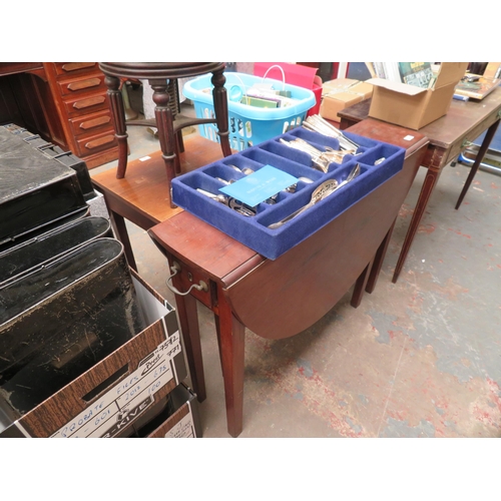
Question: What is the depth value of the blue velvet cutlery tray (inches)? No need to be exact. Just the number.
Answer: 42

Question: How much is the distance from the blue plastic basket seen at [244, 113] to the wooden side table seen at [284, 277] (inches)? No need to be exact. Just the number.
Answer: 25

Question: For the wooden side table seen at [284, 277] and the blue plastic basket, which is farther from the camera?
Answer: blue plastic basket

